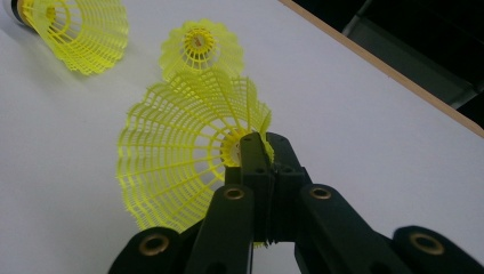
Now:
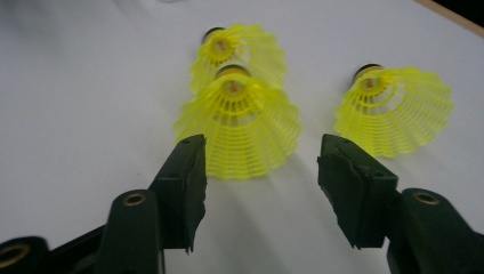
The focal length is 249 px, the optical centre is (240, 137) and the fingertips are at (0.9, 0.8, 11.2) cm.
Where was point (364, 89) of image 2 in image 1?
[194, 47]
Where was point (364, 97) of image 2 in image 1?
[195, 55]
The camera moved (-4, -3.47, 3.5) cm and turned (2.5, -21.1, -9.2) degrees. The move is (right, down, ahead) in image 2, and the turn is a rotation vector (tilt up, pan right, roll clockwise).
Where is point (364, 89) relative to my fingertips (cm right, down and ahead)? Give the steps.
Same point in image 1: (194, 47)
Lens distortion: small
With the camera's turn undone = (194, 47) rotated by (-2.5, 21.1, 9.2) degrees = (301, 60)
Disparity in x = 301 - 364 = -63 px
Pixels from centre = 301 - 240 = 61 px
Depth = (focal length * move right - pixels from centre * move ahead) / disparity = (249 * (-4) - 61 * 3.5) / (-63) = (-996 - 213.5) / (-63) = -1209.5 / (-63) = 19.2 cm
Right of the camera = (x - centre x) * depth / focal length = (364 - 240) * 19.2 / 249 = 9.6 cm
Down from the camera = (y - centre y) * depth / focal length = (89 - 137) * 19.2 / 249 = -3.7 cm
Offset = (right, down, depth) - fingertips = (9.6, -3.7, 19.2) - (0.9, 0.8, 11.2) = (8.7, -4.5, 8.0) cm
If I closed now, would that point be between the fingertips? no
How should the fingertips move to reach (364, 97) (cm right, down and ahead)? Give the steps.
Same point in image 1: (195, 55)
Lens distortion: small
With the camera's turn undone = (195, 55) rotated by (-2.5, 21.1, 9.2) degrees = (300, 67)
Disparity in x = 300 - 364 = -64 px
Pixels from centre = 300 - 240 = 60 px
Depth = (focal length * move right - pixels from centre * move ahead) / disparity = (249 * (-4) - 60 * 3.5) / (-64) = (-996 - 210) / (-64) = -1206 / (-64) = 18.8 cm
Right of the camera = (x - centre x) * depth / focal length = (364 - 240) * 18.8 / 249 = 9.4 cm
Down from the camera = (y - centre y) * depth / focal length = (97 - 137) * 18.8 / 249 = -3.0 cm
Offset = (right, down, depth) - fingertips = (9.4, -3.0, 18.8) - (0.9, 0.8, 11.2) = (8.5, -3.8, 7.6) cm
If I closed now, would that point be between the fingertips? no
